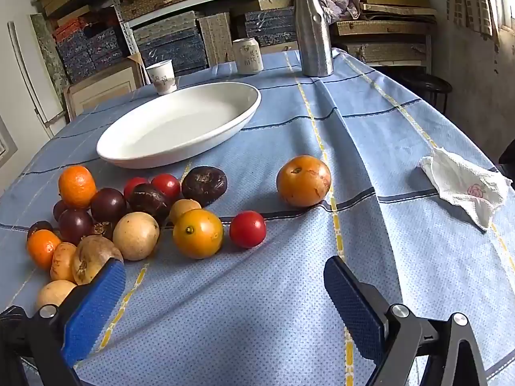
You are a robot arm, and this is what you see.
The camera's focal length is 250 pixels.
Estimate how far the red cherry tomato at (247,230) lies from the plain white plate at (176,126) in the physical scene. around 26.4 cm
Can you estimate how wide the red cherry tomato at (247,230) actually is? around 2.6 cm
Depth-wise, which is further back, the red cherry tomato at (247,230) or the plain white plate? the plain white plate
